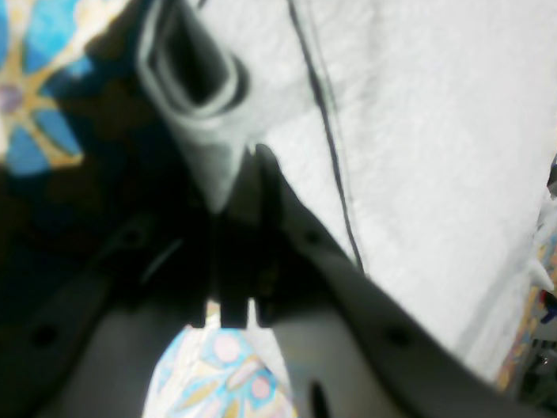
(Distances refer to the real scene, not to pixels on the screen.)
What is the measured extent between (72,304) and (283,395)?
0.13 m

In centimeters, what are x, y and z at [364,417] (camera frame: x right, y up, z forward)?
(1.2, -3.0, 6.5)

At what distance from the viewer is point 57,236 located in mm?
93

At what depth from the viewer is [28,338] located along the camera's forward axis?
60 millimetres

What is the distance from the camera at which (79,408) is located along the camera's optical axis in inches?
2.29

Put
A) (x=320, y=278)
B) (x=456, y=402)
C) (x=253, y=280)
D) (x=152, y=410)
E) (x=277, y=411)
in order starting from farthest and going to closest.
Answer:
1. (x=277, y=411)
2. (x=152, y=410)
3. (x=253, y=280)
4. (x=320, y=278)
5. (x=456, y=402)

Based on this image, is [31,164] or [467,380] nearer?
[467,380]

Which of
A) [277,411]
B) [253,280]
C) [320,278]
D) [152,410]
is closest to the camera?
[320,278]

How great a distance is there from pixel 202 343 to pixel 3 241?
70mm

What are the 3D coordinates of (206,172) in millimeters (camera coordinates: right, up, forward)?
(-18, 9, 104)

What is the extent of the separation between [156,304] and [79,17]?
0.06 m

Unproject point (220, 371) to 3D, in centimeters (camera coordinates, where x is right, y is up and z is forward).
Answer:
(-2.0, -5.5, 14.5)

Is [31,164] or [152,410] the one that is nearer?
[31,164]

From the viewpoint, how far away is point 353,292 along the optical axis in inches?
2.97

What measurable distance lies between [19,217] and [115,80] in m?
0.04

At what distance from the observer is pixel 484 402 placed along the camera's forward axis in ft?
0.19

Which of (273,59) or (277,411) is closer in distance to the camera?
(273,59)

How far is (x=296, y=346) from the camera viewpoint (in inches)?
3.70

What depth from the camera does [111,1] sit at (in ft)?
0.28

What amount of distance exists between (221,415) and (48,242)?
3.74 inches

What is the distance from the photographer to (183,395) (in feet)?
0.44

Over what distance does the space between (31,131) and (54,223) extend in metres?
0.02

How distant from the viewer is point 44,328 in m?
0.06
